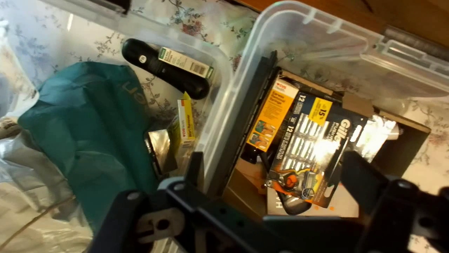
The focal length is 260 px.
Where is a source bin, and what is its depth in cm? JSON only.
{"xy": [336, 30], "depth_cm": 27.8}
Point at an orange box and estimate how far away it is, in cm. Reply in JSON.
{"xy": [273, 114], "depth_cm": 46.6}
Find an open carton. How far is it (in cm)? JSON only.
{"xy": [357, 103], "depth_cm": 43.3}
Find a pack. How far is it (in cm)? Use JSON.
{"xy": [308, 141], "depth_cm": 49.2}
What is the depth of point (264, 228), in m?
0.080
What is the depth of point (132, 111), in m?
0.487
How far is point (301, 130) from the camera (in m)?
0.490
